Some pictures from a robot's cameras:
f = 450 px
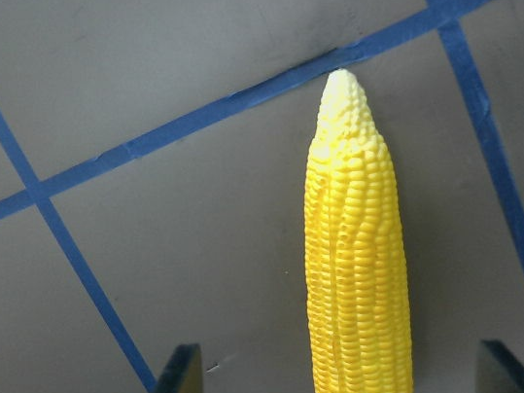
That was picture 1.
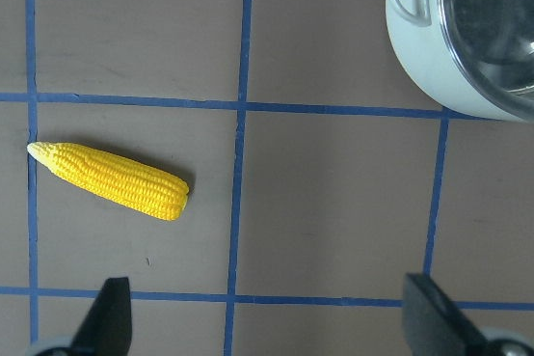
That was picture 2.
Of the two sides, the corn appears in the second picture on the left.
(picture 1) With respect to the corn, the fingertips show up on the left side of the frame.
